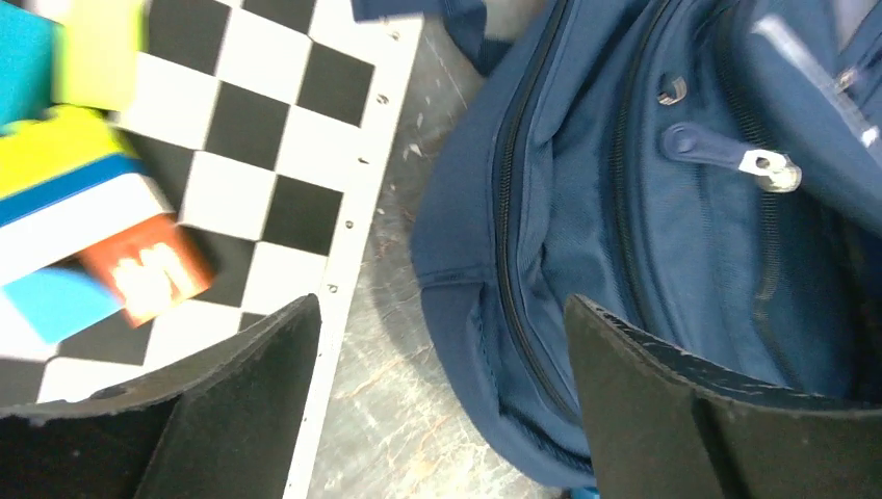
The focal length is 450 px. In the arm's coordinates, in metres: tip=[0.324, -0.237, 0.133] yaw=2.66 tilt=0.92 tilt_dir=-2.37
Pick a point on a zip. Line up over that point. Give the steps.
Zip: pixel (516, 113)
Spot straight below the gripper: (366, 279)
Gap right in the picture ≈ 0.045 m
Gap up in the picture ≈ 0.074 m
Picture right, in the arm's axes = (cos(yaw), sin(yaw)) = (cos(2.66), sin(2.66)) = (-0.886, 0.463)
Picture up, in the arm's axes = (-sin(yaw), cos(yaw)) = (-0.463, -0.886)
Move = gap right · picture right + gap up · picture up = 0.045 · (-0.886, 0.463) + 0.074 · (-0.463, -0.886) = (-0.074, -0.045) m
Target = tip + move = (0.324, -0.237) + (-0.074, -0.045) = (0.250, -0.282) m
Distance to move = √((-0.074)² + (-0.045)²) = 0.087 m
Lined up before moving (within 0.02 m)? 0.087 ≥ 0.02, so no
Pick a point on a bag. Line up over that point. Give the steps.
Bag: pixel (656, 181)
Spot straight below the gripper: (366, 279)
Gap right in the picture ≈ 0.083 m
Gap up in the picture ≈ 0.044 m
Picture right, in the arm's axes = (cos(yaw), sin(yaw)) = (cos(2.66), sin(2.66)) = (-0.886, 0.463)
Picture up, in the arm's axes = (-sin(yaw), cos(yaw)) = (-0.463, -0.886)
Move = gap right · picture right + gap up · picture up = 0.083 · (-0.886, 0.463) + 0.044 · (-0.463, -0.886) = (-0.094, -0.001) m
Target = tip + move = (0.324, -0.237) + (-0.094, -0.001) = (0.230, -0.238) m
Distance to move = √((-0.094)² + (-0.001)²) = 0.094 m
Lined up before moving (within 0.02 m)? 0.094 ≥ 0.02, so no
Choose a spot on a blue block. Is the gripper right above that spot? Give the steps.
Blue block: pixel (26, 30)
Spot straight below the gripper: (366, 279)
Gap right in the picture ≈ -0.139 m
Gap up in the picture ≈ 0.104 m
Picture right, in the arm's axes = (cos(yaw), sin(yaw)) = (cos(2.66), sin(2.66)) = (-0.886, 0.463)
Picture up, in the arm's axes = (-sin(yaw), cos(yaw)) = (-0.463, -0.886)
Move = gap right · picture right + gap up · picture up = -0.139 · (-0.886, 0.463) + 0.104 · (-0.463, -0.886) = (0.075, -0.157) m
Target = tip + move = (0.324, -0.237) + (0.075, -0.157) = (0.399, -0.394) m
Distance to move = √(0.075² + (-0.157)²) = 0.174 m
Lined up (within 0.02 m)? 0.174 ≥ 0.02, so no
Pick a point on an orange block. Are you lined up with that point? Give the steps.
Orange block: pixel (145, 262)
Spot straight below the gripper: (366, 279)
Gap right in the picture ≈ -0.102 m
Gap up in the picture ≈ 0.013 m
Picture right, in the arm's axes = (cos(yaw), sin(yaw)) = (cos(2.66), sin(2.66)) = (-0.886, 0.463)
Picture up, in the arm's axes = (-sin(yaw), cos(yaw)) = (-0.463, -0.886)
Move = gap right · picture right + gap up · picture up = -0.102 · (-0.886, 0.463) + 0.013 · (-0.463, -0.886) = (0.084, -0.059) m
Target = tip + move = (0.324, -0.237) + (0.084, -0.059) = (0.408, -0.296) m
Distance to move = √(0.084² + (-0.059)²) = 0.103 m
Lined up (within 0.02 m)? 0.103 ≥ 0.02, so no
